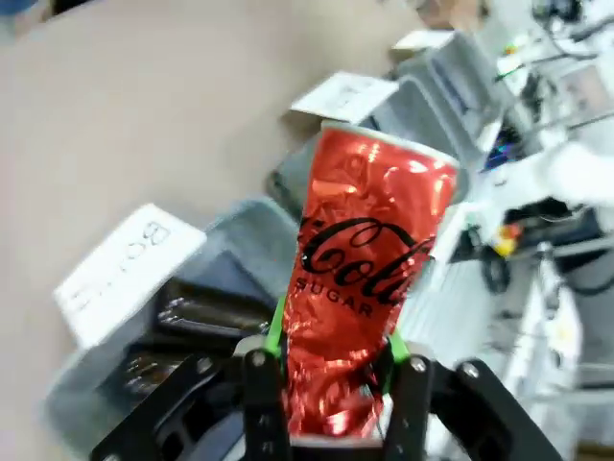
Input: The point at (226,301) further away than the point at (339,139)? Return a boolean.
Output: True
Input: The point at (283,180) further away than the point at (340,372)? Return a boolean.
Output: True
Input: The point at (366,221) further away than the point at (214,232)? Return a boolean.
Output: False
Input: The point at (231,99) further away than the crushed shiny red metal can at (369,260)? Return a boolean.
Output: True
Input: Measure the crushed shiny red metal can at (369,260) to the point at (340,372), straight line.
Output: 4.6 centimetres.
